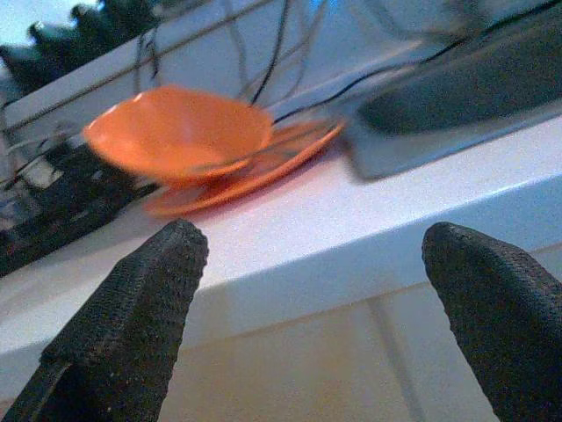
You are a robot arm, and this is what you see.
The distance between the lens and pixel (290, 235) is 18.8 centimetres.
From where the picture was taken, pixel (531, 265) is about 7.0 centimetres away.
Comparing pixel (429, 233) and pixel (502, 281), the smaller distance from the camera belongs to pixel (502, 281).
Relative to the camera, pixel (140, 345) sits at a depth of 6.7 centimetres.
